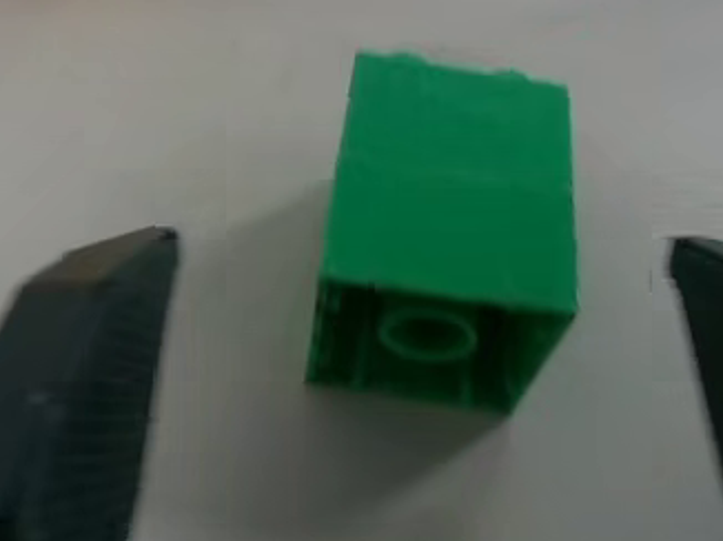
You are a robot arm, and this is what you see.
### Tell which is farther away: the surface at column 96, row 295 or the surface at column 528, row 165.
the surface at column 528, row 165

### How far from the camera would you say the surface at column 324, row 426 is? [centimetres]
12.6 cm

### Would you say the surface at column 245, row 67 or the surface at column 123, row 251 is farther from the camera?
the surface at column 245, row 67

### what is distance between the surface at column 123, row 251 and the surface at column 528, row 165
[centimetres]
5.3 cm

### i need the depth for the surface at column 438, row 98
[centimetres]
12.0 cm

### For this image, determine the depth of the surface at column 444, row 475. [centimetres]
12.4 cm

